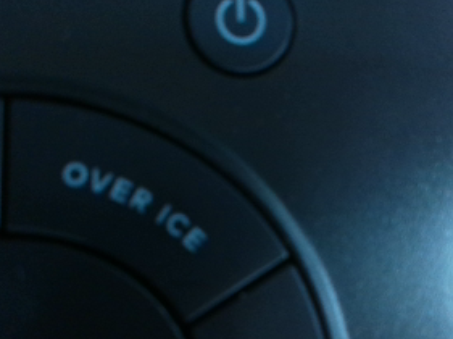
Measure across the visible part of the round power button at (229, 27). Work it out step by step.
Actual span ≈ 1.2 cm
Edge pixels: (189, 27), (292, 27)
Span in the image = 292 - 189 = 103 px
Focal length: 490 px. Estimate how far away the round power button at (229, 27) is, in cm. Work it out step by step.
Depth = focal length * actual span / span in the image = 490 * 1.2 / 103 = 5.7 cm
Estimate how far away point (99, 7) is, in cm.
5.2
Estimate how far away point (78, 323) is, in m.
0.049
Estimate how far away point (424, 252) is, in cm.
5.7
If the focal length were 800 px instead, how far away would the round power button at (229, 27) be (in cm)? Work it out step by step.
Depth = focal length * actual span / span in the image = 800 * 1.2 / 103 = 9.3 cm
